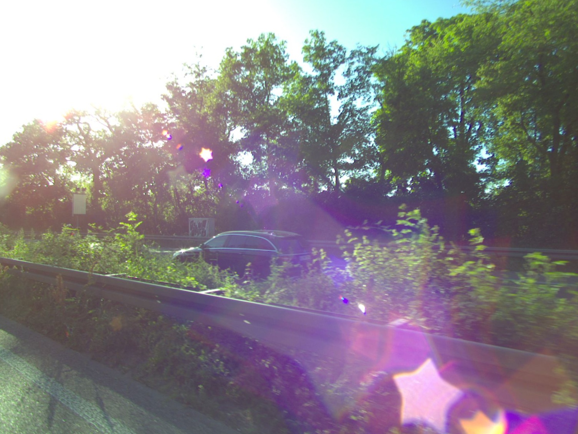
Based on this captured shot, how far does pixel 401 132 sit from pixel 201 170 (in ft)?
42.7

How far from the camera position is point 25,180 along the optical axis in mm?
44903

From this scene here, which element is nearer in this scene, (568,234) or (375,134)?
(568,234)

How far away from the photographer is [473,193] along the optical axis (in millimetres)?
18129

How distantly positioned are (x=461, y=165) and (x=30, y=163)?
46428mm

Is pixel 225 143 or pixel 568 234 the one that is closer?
pixel 568 234

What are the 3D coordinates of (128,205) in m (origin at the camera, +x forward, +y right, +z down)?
(35.32, -15.35, -1.02)

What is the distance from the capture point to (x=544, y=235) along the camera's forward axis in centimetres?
1617

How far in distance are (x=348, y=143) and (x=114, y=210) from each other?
26.9m

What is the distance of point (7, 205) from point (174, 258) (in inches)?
2327

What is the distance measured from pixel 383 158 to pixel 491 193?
4983mm

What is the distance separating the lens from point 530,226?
54.6 ft

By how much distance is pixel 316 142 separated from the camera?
2042cm

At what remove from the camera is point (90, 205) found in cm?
4231

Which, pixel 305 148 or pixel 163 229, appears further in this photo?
pixel 163 229

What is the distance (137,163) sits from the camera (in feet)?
90.3

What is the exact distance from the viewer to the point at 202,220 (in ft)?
87.5

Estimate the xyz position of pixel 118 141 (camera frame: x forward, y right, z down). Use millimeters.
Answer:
(30891, -14303, -6137)

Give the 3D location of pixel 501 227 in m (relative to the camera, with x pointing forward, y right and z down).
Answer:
(17.25, 8.97, 0.42)

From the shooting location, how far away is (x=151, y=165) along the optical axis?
88.6 ft

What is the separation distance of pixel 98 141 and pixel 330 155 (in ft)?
87.0

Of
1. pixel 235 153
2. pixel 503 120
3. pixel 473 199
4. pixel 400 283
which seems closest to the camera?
pixel 400 283

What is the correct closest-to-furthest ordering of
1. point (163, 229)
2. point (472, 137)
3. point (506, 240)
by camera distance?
1. point (506, 240)
2. point (472, 137)
3. point (163, 229)
